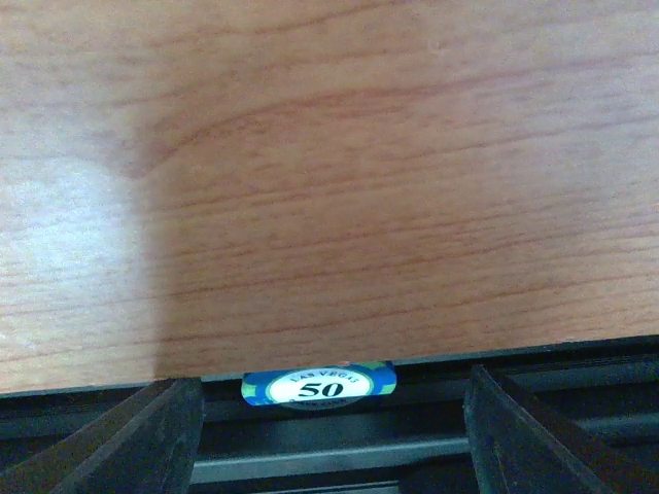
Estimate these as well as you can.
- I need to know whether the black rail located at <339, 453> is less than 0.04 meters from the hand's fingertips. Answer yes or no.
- yes
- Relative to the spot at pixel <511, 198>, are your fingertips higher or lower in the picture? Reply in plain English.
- The fingertips are lower in the picture.
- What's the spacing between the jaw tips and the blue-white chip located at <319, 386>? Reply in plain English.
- The Euclidean distance from the gripper fingertips to the blue-white chip located at <319, 386> is 0.5 centimeters.
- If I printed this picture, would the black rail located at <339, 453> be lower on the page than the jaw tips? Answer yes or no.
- Yes.
